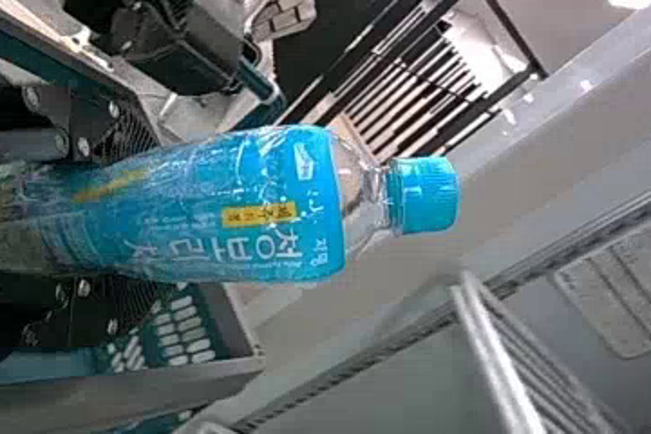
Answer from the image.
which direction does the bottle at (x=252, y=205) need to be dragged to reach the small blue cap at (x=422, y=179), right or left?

Right.

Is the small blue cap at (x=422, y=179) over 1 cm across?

Yes.

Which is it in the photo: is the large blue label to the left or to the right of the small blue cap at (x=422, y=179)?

Left.

